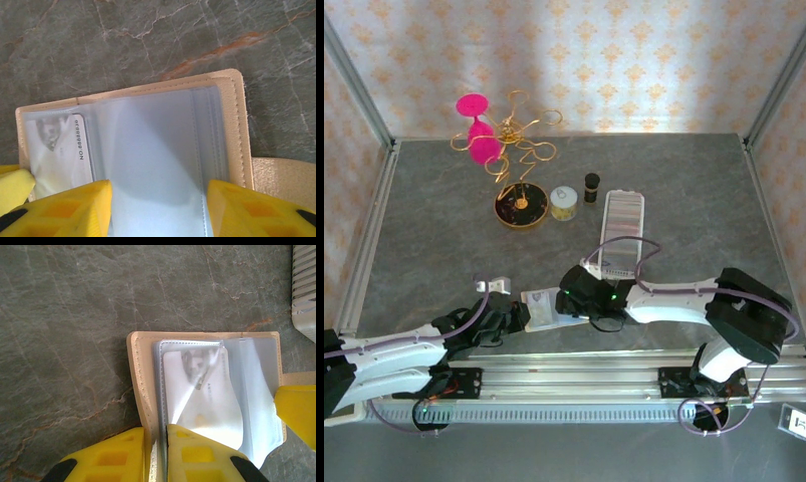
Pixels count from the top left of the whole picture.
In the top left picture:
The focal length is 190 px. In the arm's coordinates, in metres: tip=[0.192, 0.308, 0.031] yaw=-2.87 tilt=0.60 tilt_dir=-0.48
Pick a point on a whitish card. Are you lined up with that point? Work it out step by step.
Whitish card: pixel (59, 153)
Where the gripper would land if it went straight down: (167, 183)
Gap right in the picture ≈ -0.075 m
Gap up in the picture ≈ 0.008 m
Picture right, in the arm's axes = (cos(yaw), sin(yaw)) = (cos(-2.87), sin(-2.87)) = (-0.963, -0.268)
Picture up, in the arm's axes = (-sin(yaw), cos(yaw)) = (0.268, -0.963)
Move = gap right × picture right + gap up × picture up = -0.075 × (-0.963, -0.268) + 0.008 × (0.268, -0.963) = (0.074, 0.012) m
New position = tip + move = (0.192, 0.308) + (0.074, 0.012) = (0.266, 0.320) m
Distance to move = √(0.074² + 0.012²) = 0.075 m
Lined up (within 0.02 m)? 0.075 ≥ 0.02, so no
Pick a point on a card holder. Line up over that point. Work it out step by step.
Card holder: pixel (232, 123)
Where the gripper would land if it went straight down: (167, 183)
Gap right in the picture ≈ 0.031 m
Gap up in the picture ≈ 0.032 m
Picture right, in the arm's axes = (cos(yaw), sin(yaw)) = (cos(-2.87), sin(-2.87)) = (-0.963, -0.268)
Picture up, in the arm's axes = (-sin(yaw), cos(yaw)) = (0.268, -0.963)
Move = gap right × picture right + gap up × picture up = 0.031 × (-0.963, -0.268) + 0.032 × (0.268, -0.963) = (-0.021, -0.039) m
New position = tip + move = (0.192, 0.308) + (-0.021, -0.039) = (0.171, 0.269) m
Distance to move = √((-0.021)² + (-0.039)²) = 0.044 m
Lined up before moving (within 0.02 m)? 0.044 ≥ 0.02, so no
